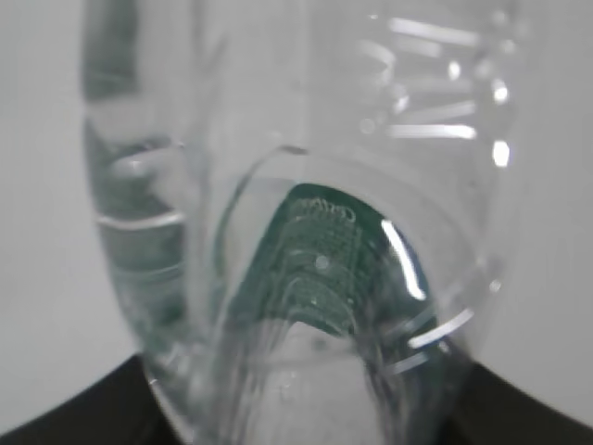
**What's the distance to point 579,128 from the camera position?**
approx. 31.0 centimetres

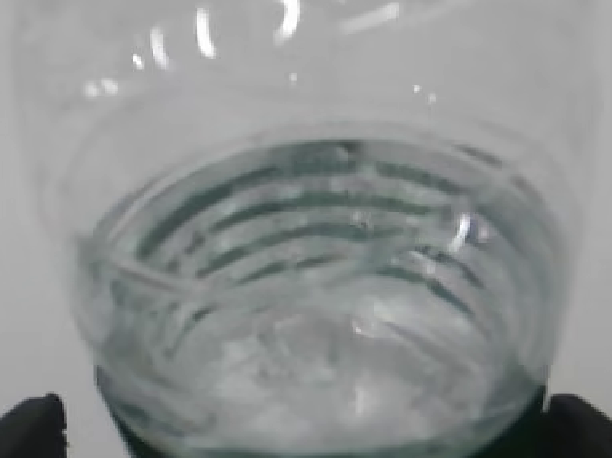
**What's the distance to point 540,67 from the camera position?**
approx. 29.4 centimetres

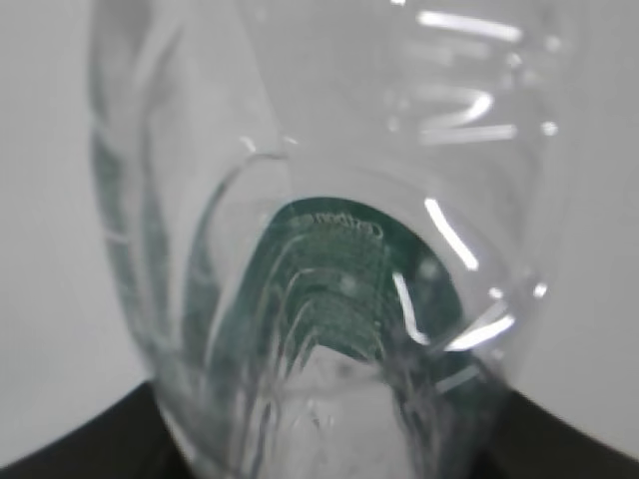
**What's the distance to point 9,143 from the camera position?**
approx. 26.4 centimetres

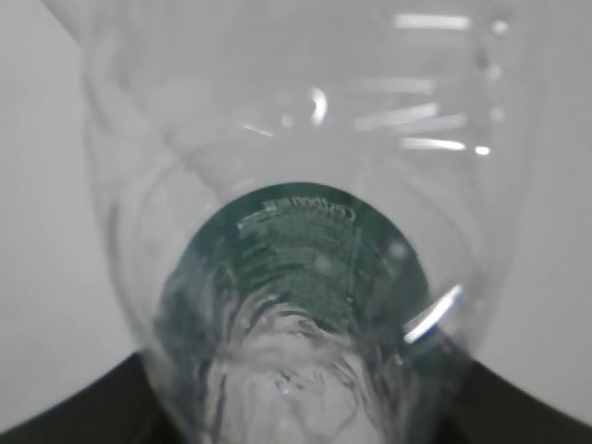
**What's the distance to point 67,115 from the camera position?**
approx. 39.8 centimetres

